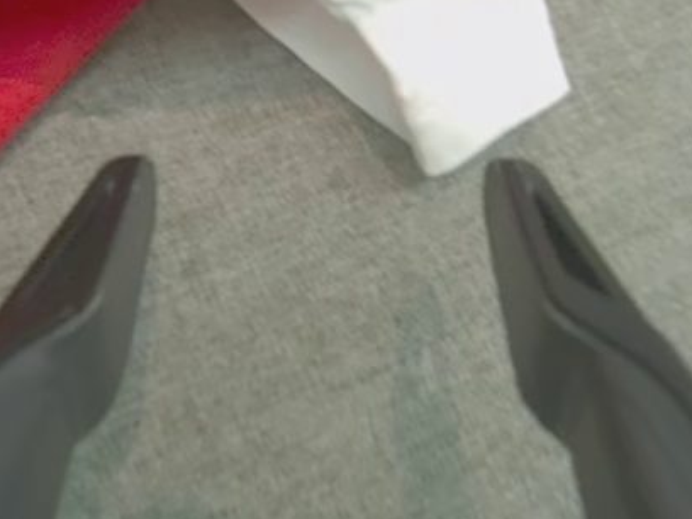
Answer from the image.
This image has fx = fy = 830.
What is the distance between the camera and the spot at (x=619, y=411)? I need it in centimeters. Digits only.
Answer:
7.6
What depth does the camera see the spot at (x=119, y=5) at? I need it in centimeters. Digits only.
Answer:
12.4
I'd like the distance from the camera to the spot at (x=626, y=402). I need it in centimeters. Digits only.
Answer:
7.6
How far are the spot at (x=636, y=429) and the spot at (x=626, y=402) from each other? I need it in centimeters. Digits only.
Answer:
0.3
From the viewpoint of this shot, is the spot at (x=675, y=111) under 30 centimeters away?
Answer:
yes
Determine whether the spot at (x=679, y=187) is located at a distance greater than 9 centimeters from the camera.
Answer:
yes
